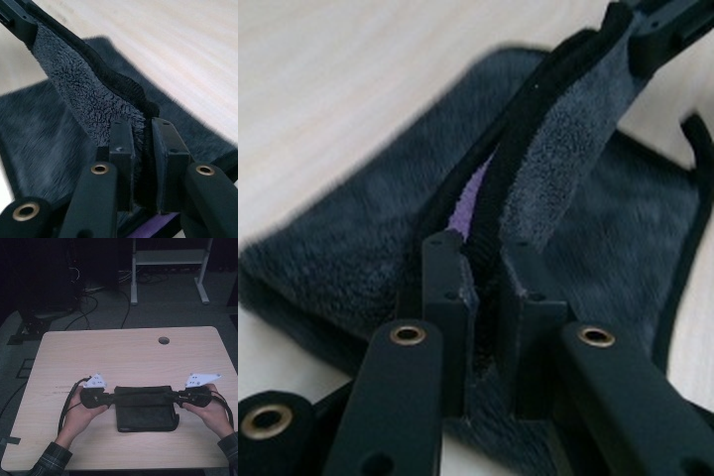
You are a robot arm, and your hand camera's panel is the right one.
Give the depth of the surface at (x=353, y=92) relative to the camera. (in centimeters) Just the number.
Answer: 26.0
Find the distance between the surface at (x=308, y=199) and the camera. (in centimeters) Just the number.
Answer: 20.3
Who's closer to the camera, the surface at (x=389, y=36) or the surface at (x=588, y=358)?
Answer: surface at (x=588, y=358)
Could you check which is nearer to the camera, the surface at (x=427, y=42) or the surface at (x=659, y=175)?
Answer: surface at (x=659, y=175)
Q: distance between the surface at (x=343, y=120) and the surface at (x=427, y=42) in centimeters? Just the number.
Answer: 10.9
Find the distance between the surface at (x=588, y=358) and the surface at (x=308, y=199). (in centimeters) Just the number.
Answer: 17.2
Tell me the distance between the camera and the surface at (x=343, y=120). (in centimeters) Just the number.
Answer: 24.3
